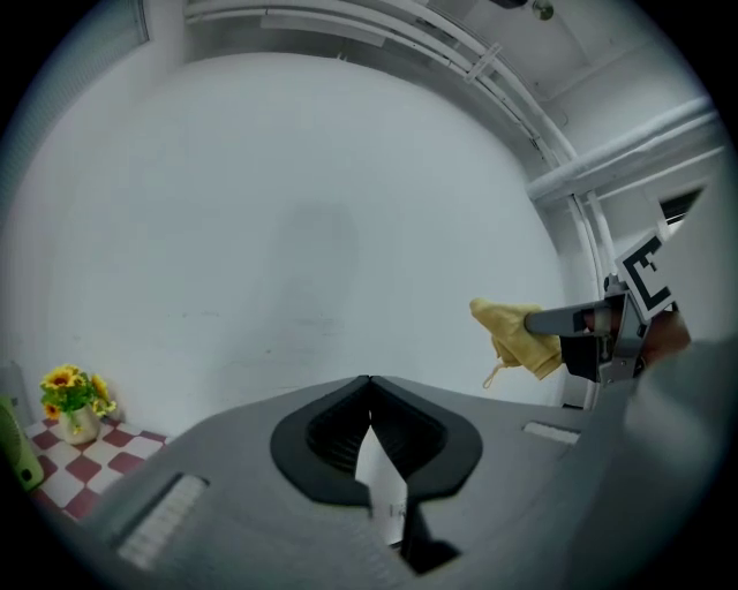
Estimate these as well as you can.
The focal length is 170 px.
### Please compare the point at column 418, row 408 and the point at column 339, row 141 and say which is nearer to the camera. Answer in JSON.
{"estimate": "point at column 418, row 408"}

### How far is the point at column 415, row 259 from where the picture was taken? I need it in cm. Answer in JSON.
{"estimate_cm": 49.1}

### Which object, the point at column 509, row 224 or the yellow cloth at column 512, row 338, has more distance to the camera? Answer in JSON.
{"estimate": "point at column 509, row 224"}

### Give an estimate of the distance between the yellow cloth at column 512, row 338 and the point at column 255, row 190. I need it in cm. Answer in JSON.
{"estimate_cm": 60.6}

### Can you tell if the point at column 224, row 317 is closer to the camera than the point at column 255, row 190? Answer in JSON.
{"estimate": true}

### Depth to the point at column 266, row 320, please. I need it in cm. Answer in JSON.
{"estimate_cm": 33.7}

